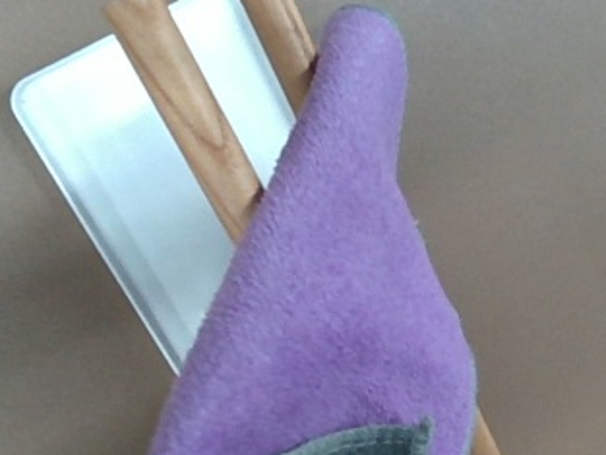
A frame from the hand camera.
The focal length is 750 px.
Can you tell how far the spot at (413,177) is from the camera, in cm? I'd estimate 35.7cm.
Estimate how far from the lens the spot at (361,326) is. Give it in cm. Estimated at 17.3cm.
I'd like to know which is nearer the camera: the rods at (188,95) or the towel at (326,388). The towel is closer to the camera.
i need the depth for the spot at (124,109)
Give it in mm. The depth is 301mm.
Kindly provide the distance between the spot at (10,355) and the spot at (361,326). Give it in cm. Somewhere around 18.7cm.
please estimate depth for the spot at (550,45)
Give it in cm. Approximately 37.7cm.
